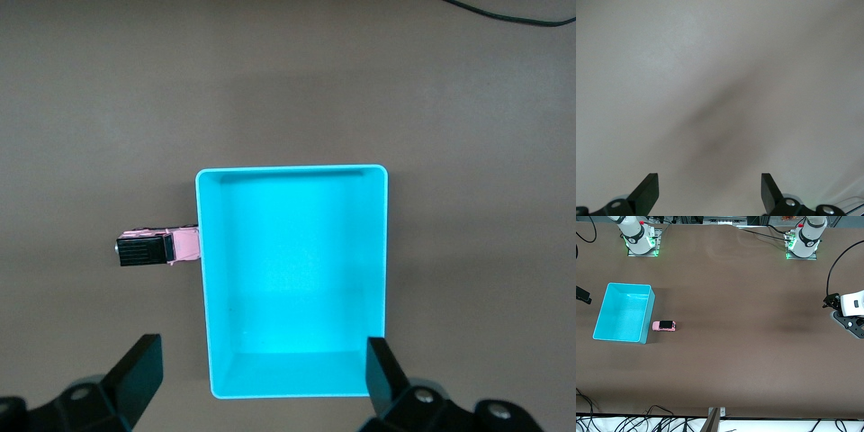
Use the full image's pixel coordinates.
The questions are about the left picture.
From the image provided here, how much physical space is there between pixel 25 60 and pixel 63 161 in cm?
14.9

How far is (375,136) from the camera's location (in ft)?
1.652

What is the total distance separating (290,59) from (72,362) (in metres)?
0.585

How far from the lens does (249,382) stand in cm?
49.6

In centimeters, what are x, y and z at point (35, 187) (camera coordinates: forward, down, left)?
(52.3, -4.5, 38.6)

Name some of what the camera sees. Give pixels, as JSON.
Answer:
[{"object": "bin", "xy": [292, 169]}]

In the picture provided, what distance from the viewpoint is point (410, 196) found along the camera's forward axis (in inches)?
20.27

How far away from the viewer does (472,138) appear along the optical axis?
50.1 cm

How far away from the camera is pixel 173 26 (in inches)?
19.15

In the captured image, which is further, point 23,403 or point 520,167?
point 520,167

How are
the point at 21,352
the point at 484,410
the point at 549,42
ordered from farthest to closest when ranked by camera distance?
the point at 21,352 > the point at 549,42 > the point at 484,410

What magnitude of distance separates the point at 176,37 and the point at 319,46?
203 millimetres

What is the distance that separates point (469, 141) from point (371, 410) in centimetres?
44.9

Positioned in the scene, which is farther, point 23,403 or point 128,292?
point 128,292

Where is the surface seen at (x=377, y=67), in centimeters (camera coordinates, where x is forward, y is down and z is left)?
(49.0, -21.1, -12.3)

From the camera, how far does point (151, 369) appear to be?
0.459 ft

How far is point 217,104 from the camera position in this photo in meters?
0.501

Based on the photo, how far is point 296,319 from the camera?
547 millimetres
